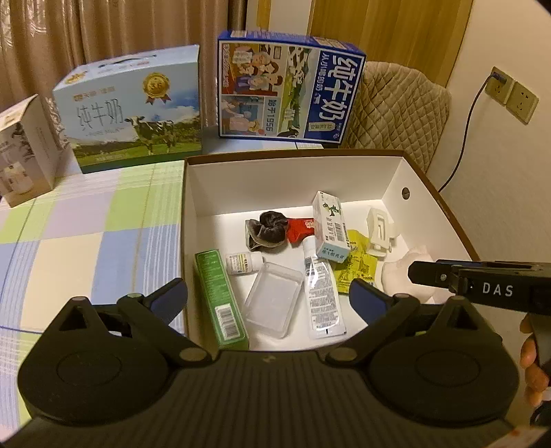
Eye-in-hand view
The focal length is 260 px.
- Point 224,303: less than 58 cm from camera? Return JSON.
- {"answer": true}
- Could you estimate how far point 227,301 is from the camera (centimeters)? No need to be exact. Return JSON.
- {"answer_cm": 26}
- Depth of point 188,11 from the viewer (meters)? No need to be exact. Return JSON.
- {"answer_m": 0.88}
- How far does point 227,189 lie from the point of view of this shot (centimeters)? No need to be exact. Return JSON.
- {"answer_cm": 36}
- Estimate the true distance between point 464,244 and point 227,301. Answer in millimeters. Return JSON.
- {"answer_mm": 307}
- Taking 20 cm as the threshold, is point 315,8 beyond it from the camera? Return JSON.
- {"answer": true}
